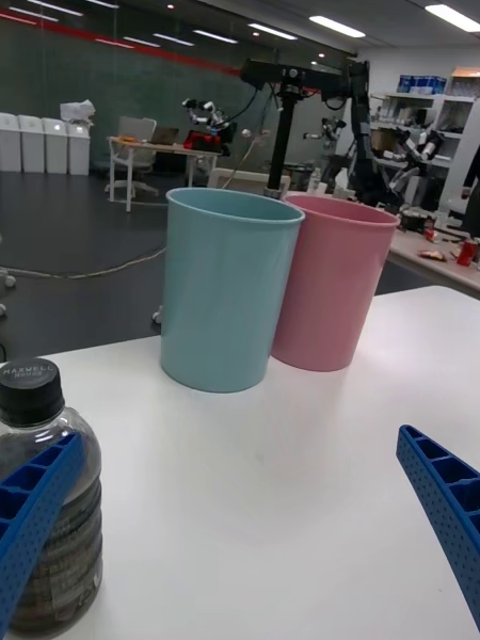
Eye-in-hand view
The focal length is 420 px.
(1) Out of pixel (72, 48) and the bottle located at (78, 534), which is closer in?
A) pixel (72, 48)
B) the bottle located at (78, 534)
Solution: B
(2) How far is pixel (228, 24) from the bottle located at (78, 534)?
A) 26.5 ft
B) 98.8 ft
C) 51.1 ft
Solution: A
(3) Farther one, pixel (411, 54) or pixel (406, 568)?
A) pixel (411, 54)
B) pixel (406, 568)
Solution: A
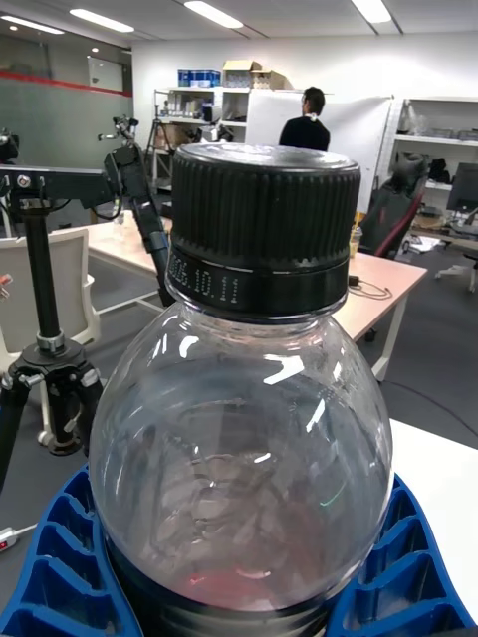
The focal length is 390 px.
(4) Out of pixel (449, 340) and pixel (85, 122), which is closer in?
A) pixel (85, 122)
B) pixel (449, 340)
Solution: B
(5) How far is pixel (95, 64) from pixel (381, 227)?
A) 37.7 ft
B) 12.0 ft
C) 21.2 ft
D) 66.9 ft
Solution: C
(6) Farther one, pixel (185, 1) or pixel (374, 247)?
A) pixel (374, 247)
B) pixel (185, 1)
Solution: B
